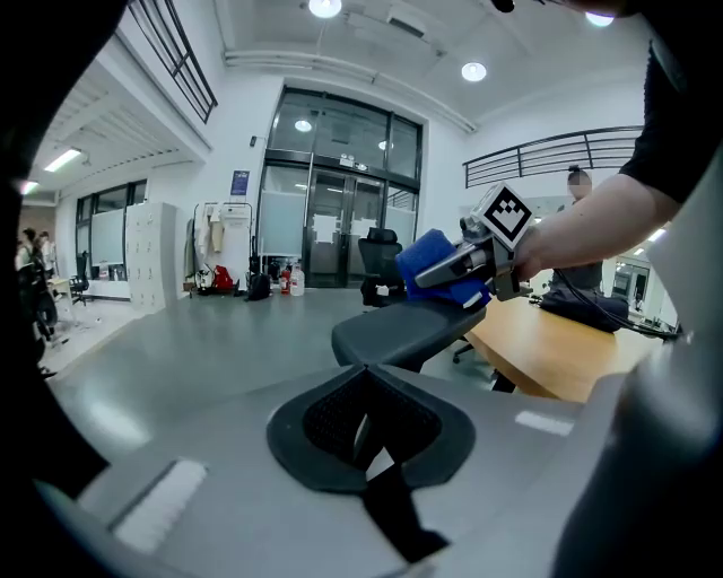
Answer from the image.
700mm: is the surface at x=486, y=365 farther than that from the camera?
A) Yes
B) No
A
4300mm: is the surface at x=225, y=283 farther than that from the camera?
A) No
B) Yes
A
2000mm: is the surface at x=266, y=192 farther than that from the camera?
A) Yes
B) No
A
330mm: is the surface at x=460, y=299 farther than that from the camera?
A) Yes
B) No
B
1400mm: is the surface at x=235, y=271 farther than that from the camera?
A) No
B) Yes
B
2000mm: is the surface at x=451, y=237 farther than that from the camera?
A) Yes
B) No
A
